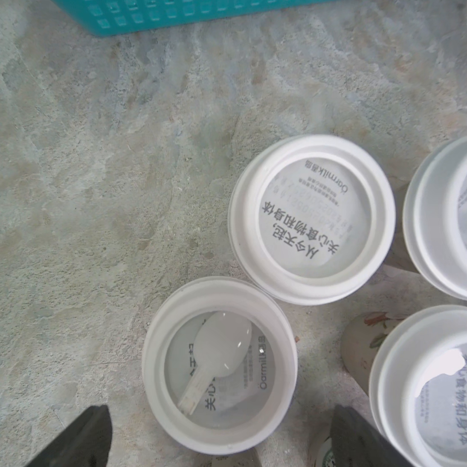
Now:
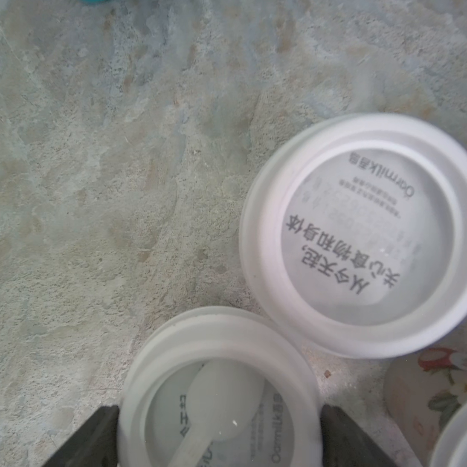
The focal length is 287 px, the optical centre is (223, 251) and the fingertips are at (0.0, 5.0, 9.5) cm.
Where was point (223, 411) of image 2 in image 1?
[223, 351]
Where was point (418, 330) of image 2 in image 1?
[351, 277]
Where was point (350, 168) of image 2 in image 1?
[306, 171]
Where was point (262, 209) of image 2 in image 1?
[245, 197]
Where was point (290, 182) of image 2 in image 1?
[265, 178]
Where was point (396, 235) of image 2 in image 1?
[336, 217]
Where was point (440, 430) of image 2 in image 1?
[376, 357]
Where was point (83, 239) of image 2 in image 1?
[89, 231]
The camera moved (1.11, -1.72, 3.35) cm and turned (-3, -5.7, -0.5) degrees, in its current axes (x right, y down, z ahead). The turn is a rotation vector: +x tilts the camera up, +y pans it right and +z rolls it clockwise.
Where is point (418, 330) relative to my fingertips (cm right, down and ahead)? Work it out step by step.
Same point in image 1: (351, 277)
Lens distortion: small
Without the rotation = (351, 277) rotated by (3, 5.7, 0.5) degrees = (386, 264)
Shift in y = 264 − 330 = -66 px
Pixels from centre = 264 − 251 = 13 px
Depth = (focal length × move down − pixels from centre × move ahead) / shift = (287 × (-1.72) − 13 × 3.35) / (-66) = (-493.64 − 43.55) / (-66) = -537.19 / (-66) = 8.1 cm
Right of the camera ≈ 5.6 cm
Down from the camera ≈ 2.1 cm
Offset = (right, down, depth) − fingertips = (5.6, 2.1, 8.1) − (0.0, 5.0, 9.5) = (5.6, -2.9, -1.4) cm
Is that point where the fingertips would close? no
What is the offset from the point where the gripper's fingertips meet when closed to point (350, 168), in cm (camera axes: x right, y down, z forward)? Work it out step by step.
Same point in image 1: (306, 171)
Lens distortion: small, but non-square pixels can throw off triangulation
Estimated depth ≈ 8.8 cm
Right of the camera = (x − centre x) × depth / focal length = (350 − 223) × 8.8 / 287 = 3.9 cm
Down from the camera = (y − centre y) × depth / focal length = (168 − 251) × 8.8 / 287 = -2.5 cm
Offset = (right, down, depth) − fingertips = (3.9, -2.5, 8.8) − (0.0, 5.0, 9.5) = (3.9, -7.5, -0.7) cm
Is that point where the fingertips would close? no
